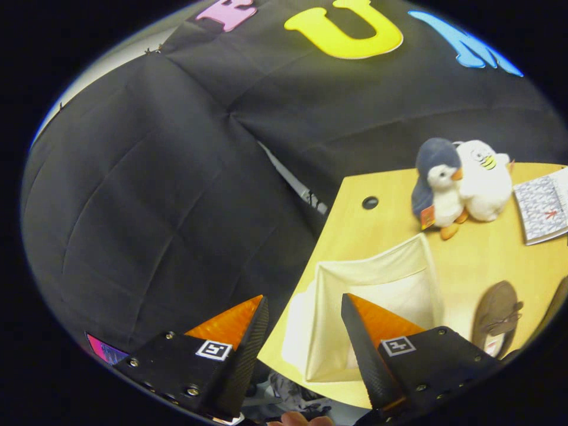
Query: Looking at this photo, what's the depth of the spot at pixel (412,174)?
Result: About 0.517 meters.
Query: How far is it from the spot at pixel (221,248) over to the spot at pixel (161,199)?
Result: About 0.331 meters.
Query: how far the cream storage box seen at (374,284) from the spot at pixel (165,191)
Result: About 0.741 meters.
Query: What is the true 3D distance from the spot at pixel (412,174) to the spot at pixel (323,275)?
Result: About 0.483 meters.
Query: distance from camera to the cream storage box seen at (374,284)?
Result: About 0.365 meters.
